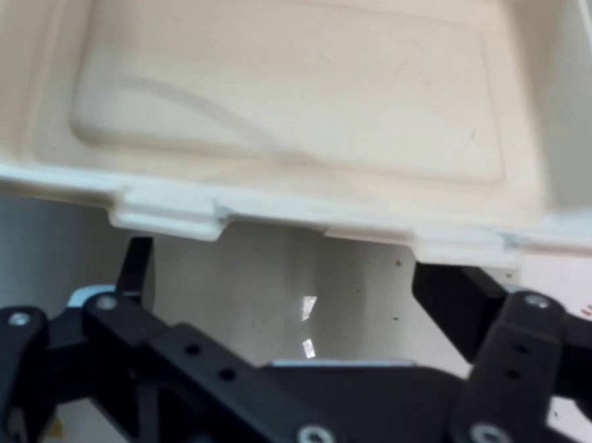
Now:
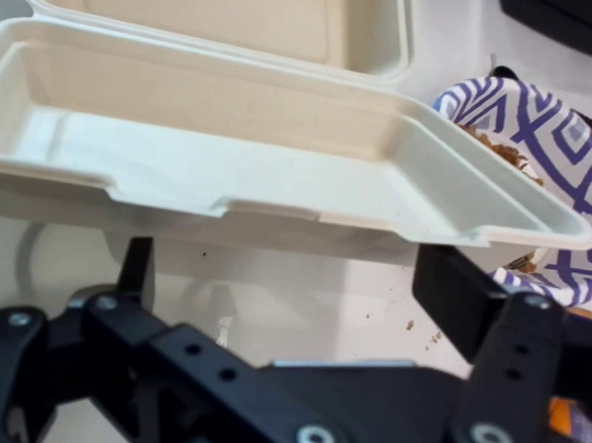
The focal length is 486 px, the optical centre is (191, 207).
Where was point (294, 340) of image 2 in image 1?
[477, 179]
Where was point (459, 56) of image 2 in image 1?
out of view
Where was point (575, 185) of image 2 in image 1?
out of view
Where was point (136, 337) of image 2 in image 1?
on the gripper
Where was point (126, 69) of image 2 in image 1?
out of view
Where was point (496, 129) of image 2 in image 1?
out of view
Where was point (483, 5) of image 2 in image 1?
out of view
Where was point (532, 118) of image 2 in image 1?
out of view
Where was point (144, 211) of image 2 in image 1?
moved
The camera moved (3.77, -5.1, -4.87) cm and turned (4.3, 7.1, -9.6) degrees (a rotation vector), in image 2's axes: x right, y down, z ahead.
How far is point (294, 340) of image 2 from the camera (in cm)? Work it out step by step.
Same point in image 1: (477, 179)
Lens distortion: small
Without the rotation = (477, 179) rotated by (-4.3, -7.1, 9.6) degrees = (399, 256)
Disparity in x = 399 - 294 = 105 px
Pixels from centre = 399 - 191 = 208 px
Depth = (focal length * move right - pixels from centre * move ahead) / disparity = (486 * 3.77 - 208 * (-4.87)) / 105 = (1832.22 - (-1012.96)) / 105 = 2845.18 / 105 = 27.1 cm
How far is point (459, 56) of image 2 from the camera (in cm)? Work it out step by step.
Same point in image 1: out of view, so can't triangulate
Estimated depth ~ 37.0 cm
